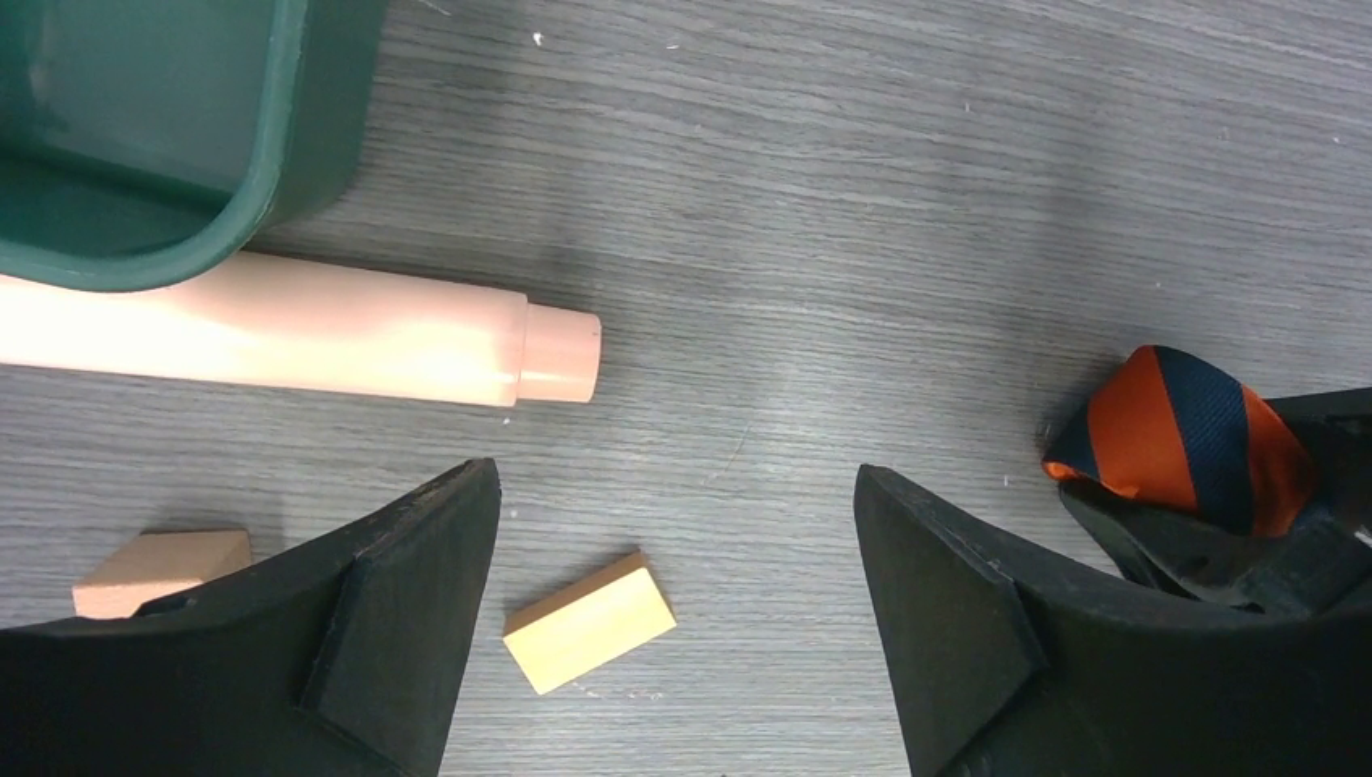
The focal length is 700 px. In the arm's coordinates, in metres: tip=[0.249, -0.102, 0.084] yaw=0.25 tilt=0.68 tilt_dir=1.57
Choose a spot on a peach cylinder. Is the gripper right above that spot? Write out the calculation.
Peach cylinder: at (274, 322)
Spot straight below the gripper: (629, 401)
Error right in the image: about -0.087 m
Error up in the image: about 0.030 m
Image right, in the arm's axes = (cos(yaw), sin(yaw)) = (cos(0.25), sin(0.25)) = (0.969, 0.247)
Image up, in the arm's axes = (-sin(yaw), cos(yaw)) = (-0.247, 0.969)
Move = error right * image right + error up * image up = -0.087 * (0.969, 0.247) + 0.030 * (-0.247, 0.969) = (-0.092, 0.008) m
Target = tip + move = (0.249, -0.102) + (-0.092, 0.008) = (0.157, -0.094) m
Length of the move = sqrt((-0.092)^2 + 0.008^2) = 0.092 m
Lined up (within 0.02 m)? 0.092 >= 0.02, so no
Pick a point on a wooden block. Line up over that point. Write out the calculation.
Wooden block: at (607, 614)
Spot straight below the gripper: (629, 401)
Error right in the image: about -0.009 m
Error up in the image: about -0.067 m
Image right, in the arm's axes = (cos(yaw), sin(yaw)) = (cos(0.25), sin(0.25)) = (0.969, 0.247)
Image up, in the arm's axes = (-sin(yaw), cos(yaw)) = (-0.247, 0.969)
Move = error right * image right + error up * image up = -0.009 * (0.969, 0.247) + (-0.067) * (-0.247, 0.969) = (0.008, -0.067) m
Target = tip + move = (0.249, -0.102) + (0.008, -0.067) = (0.257, -0.169) m
Length of the move = sqrt(0.008^2 + (-0.067)^2) = 0.067 m
Already lined up (within 0.02 m)? 0.067 >= 0.02, so no
